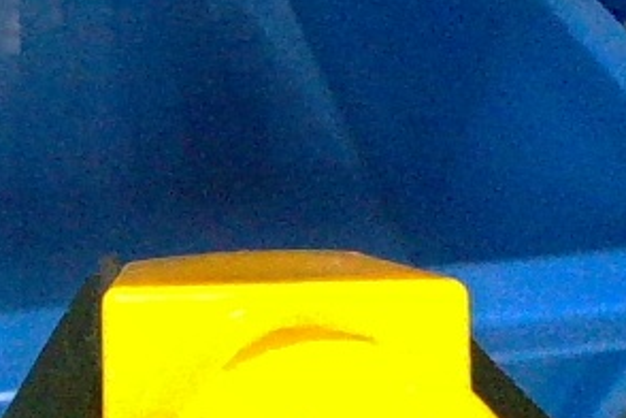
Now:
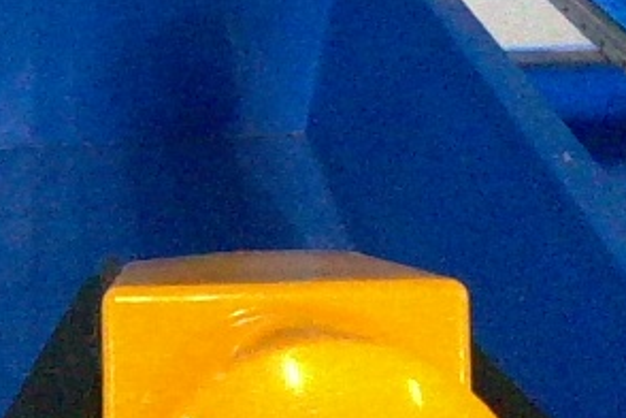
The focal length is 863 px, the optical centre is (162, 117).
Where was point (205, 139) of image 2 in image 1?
out of view
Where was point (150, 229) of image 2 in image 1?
[123, 19]
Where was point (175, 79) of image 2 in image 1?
out of view
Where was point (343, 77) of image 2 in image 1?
out of view
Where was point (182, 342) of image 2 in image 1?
moved
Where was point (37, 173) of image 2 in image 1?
out of view
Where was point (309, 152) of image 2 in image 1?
out of view
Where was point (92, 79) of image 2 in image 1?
out of view
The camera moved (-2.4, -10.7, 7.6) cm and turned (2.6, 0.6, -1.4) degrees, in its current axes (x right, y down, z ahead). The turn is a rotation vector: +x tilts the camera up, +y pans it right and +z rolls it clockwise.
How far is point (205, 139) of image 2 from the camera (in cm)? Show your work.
Match in image 1: out of view, so can't triangulate
Depth by eye: about 57.9 cm
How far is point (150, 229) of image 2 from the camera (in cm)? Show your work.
Match in image 1: (123, 19)
Lens distortion: small
Corrected for the turn = (123, 19) rotated by (-2.6, -0.6, 1.4) degrees = (116, 57)
Disparity in y = 57 - 229 = -172 px
Pixels from centre = 57 - 117 = -60 px
Depth = (focal length * move down - pixels from centre * move ahead) / disparity = (863 * (-10.7) - (-60) * 7.6) / (-172) = (-9234.1 - (-456)) / (-172) = -8778.1 / (-172) = 51.0 cm
